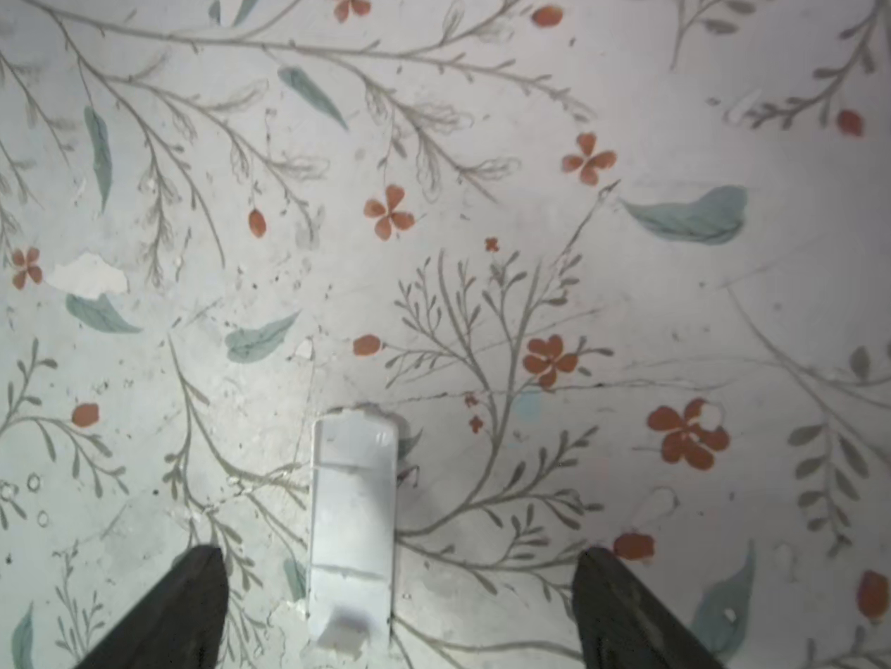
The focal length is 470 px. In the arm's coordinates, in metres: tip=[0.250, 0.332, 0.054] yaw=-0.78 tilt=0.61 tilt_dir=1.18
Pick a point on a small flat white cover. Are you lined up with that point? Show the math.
Small flat white cover: at (353, 523)
Going straight down, the gripper lands at: (429, 514)
Offset right in the picture ≈ -0.021 m
Offset up in the picture ≈ -0.003 m
Picture right, in the arm's axes = (cos(yaw), sin(yaw)) = (cos(-0.78), sin(-0.78)) = (0.711, -0.703)
Picture up, in the arm's axes = (-sin(yaw), cos(yaw)) = (0.703, 0.711)
Move = offset right · picture right + offset up · picture up = -0.021 · (0.711, -0.703) + (-0.003) · (0.703, 0.711) = (-0.017, 0.013) m
Target = tip + move = (0.250, 0.332) + (-0.017, 0.013) = (0.233, 0.345) m
Distance to move = √((-0.017)² + 0.013²) = 0.021 m
Lined up (within 0.02 m)? 0.021 ≥ 0.02, so no
